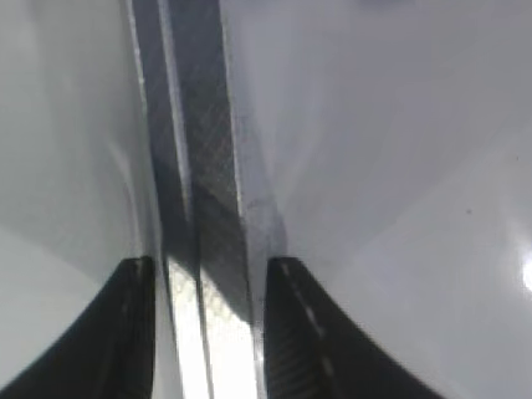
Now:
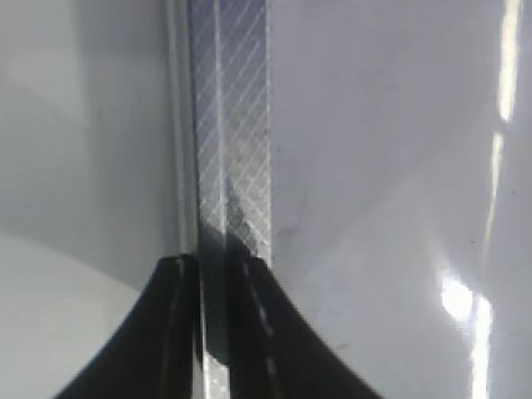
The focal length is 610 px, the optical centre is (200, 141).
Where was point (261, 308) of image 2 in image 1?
on the gripper
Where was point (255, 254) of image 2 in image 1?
moved
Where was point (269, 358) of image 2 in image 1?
on the gripper
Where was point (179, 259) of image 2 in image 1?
on the gripper
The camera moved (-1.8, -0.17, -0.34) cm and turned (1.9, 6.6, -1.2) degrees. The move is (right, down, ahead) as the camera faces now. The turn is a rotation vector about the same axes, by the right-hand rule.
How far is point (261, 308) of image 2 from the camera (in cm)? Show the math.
Same point in image 1: it moves with the camera, so can't triangulate
Depth ≈ 9.4 cm
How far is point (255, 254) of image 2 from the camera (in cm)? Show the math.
Same point in image 1: it moved, so can't triangulate
Depth ≈ 12.2 cm
